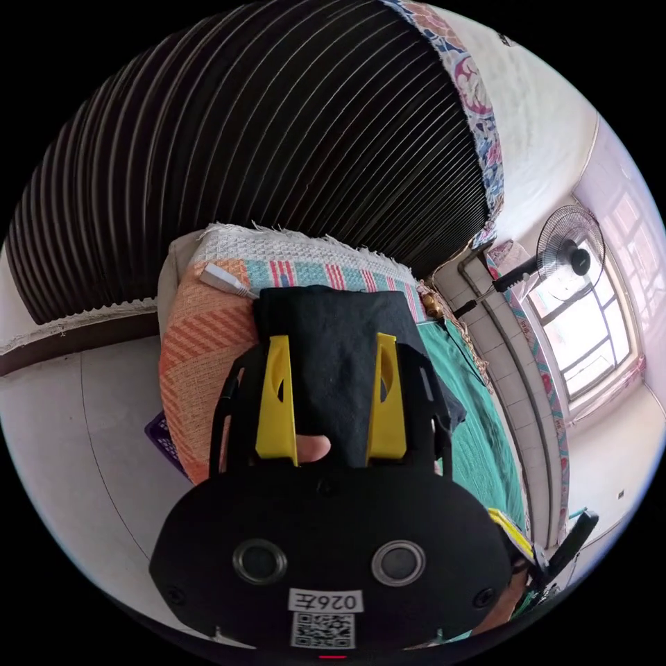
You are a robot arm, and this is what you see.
pixel (223, 184) or pixel (334, 222) farther away: Pixel (334, 222).
camera range to pixel (336, 183): 38.1 cm.
pixel (281, 259) camera depth: 36.1 cm.
pixel (328, 254) rearward offset from pixel (286, 254): 8.8 cm.
